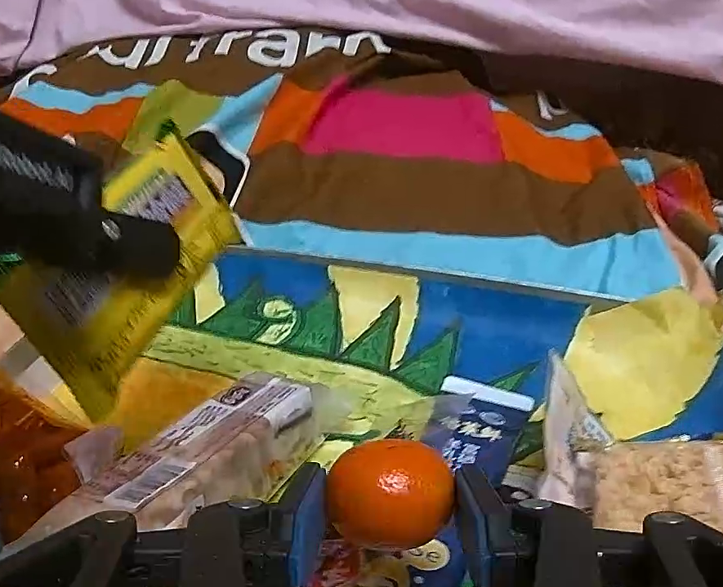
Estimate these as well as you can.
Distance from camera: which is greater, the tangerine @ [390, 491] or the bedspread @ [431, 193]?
The bedspread.
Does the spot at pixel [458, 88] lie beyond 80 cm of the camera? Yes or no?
No.
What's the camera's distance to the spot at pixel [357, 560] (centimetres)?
18.8 cm.
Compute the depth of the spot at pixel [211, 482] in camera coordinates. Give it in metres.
0.186 m.
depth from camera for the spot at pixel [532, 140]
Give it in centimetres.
46.6 cm.
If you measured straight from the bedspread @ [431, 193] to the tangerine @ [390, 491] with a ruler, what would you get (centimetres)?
32.1 cm.
